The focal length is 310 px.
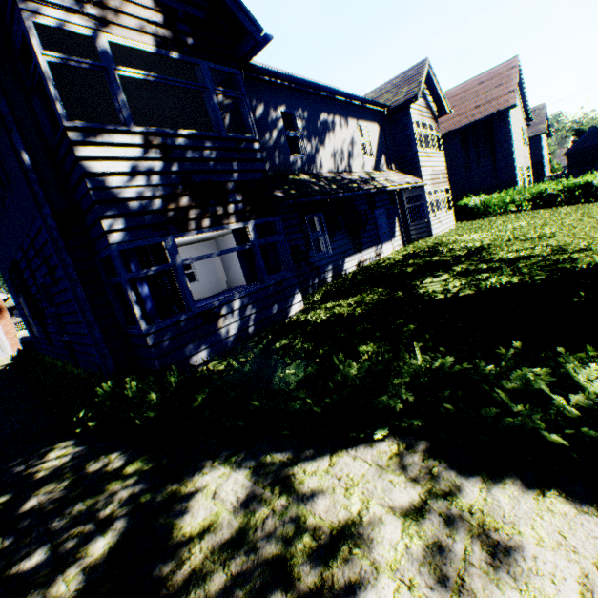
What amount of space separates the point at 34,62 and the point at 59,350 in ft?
23.7

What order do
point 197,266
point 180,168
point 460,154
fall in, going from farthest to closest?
point 460,154, point 197,266, point 180,168

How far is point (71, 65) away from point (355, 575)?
7563 millimetres

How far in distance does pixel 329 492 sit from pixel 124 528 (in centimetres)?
216

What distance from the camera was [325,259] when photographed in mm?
11183

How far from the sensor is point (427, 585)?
206 cm

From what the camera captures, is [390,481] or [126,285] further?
[126,285]

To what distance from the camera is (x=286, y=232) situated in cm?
980

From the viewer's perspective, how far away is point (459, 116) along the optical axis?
25.1m

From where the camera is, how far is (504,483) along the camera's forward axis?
2.65m

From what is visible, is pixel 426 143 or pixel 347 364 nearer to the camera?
pixel 347 364

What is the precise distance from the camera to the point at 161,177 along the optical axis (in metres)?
5.81

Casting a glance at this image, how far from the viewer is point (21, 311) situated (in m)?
12.1

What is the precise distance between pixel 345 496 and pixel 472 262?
8487 mm

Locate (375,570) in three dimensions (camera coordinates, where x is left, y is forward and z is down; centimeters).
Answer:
(-55, 220, 196)

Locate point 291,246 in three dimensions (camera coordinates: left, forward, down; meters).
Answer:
(0.25, 9.92, -1.71)

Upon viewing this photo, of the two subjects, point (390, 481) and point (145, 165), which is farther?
point (145, 165)

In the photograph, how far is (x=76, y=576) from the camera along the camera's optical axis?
8.96 feet

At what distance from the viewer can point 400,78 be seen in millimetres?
16210

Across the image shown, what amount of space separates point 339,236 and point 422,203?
7161mm

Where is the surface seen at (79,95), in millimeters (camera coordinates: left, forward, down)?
(8682, 12073, -8045)

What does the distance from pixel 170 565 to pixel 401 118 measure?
18126 mm

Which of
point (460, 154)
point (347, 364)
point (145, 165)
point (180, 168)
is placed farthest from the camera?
point (460, 154)
